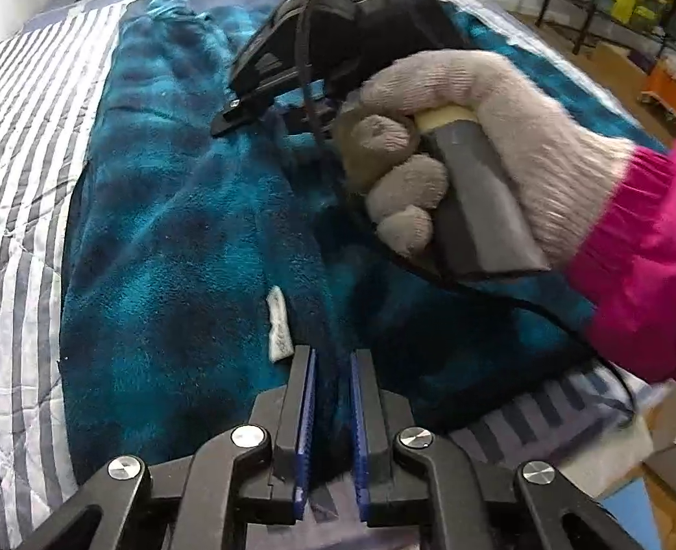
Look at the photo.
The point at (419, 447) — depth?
The camera is 78 millimeters from the point at (419, 447).

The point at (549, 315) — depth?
The camera is 205 millimeters from the point at (549, 315).

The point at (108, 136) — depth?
The camera is 235 millimeters from the point at (108, 136).

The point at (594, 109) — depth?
The camera is 363 millimeters from the point at (594, 109).

